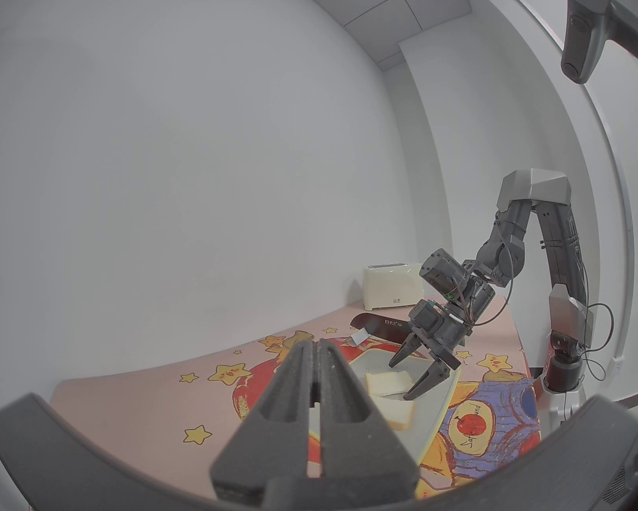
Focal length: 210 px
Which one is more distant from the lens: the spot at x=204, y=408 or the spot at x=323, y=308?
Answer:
The spot at x=323, y=308 is more distant.
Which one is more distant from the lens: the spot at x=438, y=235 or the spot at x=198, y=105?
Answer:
The spot at x=438, y=235 is more distant.
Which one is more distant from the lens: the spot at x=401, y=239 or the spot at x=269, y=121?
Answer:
The spot at x=401, y=239 is more distant.
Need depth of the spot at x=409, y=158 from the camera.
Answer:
Around 159.4cm.
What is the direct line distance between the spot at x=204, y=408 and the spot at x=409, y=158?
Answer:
My estimate is 197.7cm.
